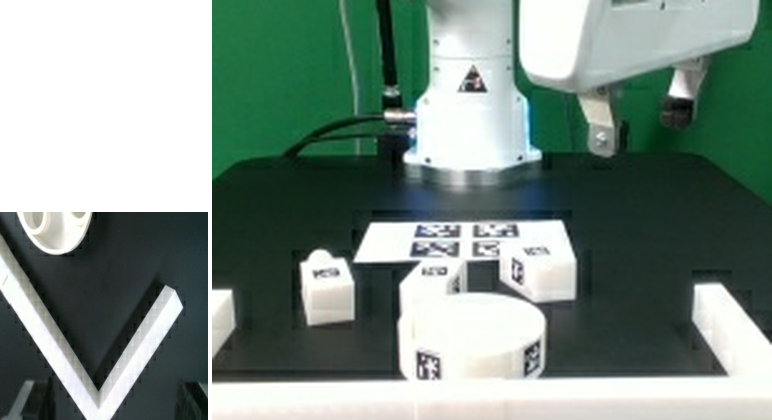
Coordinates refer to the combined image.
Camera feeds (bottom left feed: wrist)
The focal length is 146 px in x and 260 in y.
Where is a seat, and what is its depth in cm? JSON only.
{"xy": [57, 229], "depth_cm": 20.8}
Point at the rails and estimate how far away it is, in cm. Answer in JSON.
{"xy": [77, 375], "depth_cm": 21.7}
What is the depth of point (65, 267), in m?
0.22
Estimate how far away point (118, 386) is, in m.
0.22
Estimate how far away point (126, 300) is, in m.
0.24
